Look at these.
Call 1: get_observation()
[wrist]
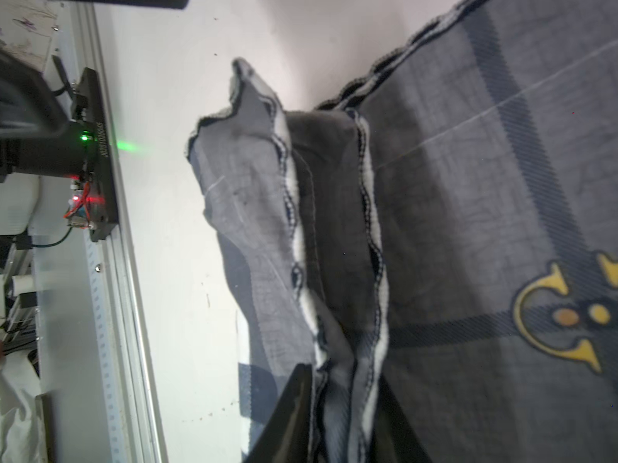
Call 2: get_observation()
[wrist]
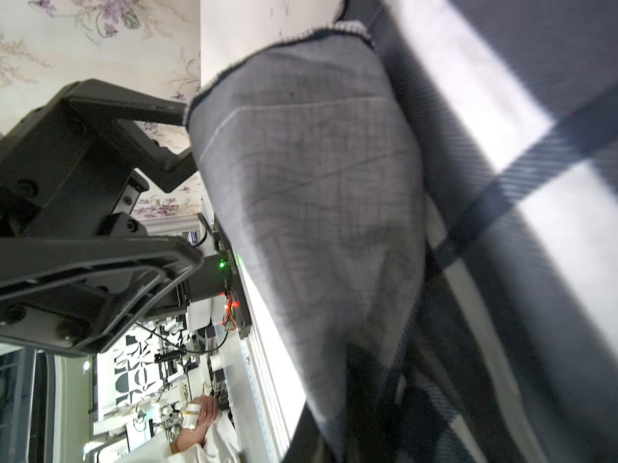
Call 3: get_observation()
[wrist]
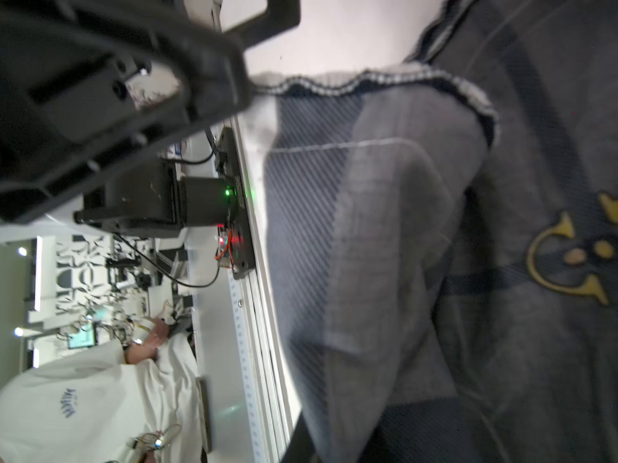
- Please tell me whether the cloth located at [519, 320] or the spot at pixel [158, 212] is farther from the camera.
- It's the spot at pixel [158, 212].
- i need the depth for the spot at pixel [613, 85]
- Somewhere near 6.7 cm.
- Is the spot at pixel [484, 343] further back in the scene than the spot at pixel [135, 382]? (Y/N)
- N.
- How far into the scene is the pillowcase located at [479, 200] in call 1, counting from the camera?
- 8.5 cm or so.
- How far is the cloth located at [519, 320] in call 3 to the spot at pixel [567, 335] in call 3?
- They're about 1.4 cm apart.
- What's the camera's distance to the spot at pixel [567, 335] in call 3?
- Looks like 8.0 cm.
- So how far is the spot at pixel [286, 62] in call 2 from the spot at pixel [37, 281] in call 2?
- It's about 11.3 cm.
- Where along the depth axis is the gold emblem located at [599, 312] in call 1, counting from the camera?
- Close to 6.8 cm.
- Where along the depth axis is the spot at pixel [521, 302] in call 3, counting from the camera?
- 9.1 cm.
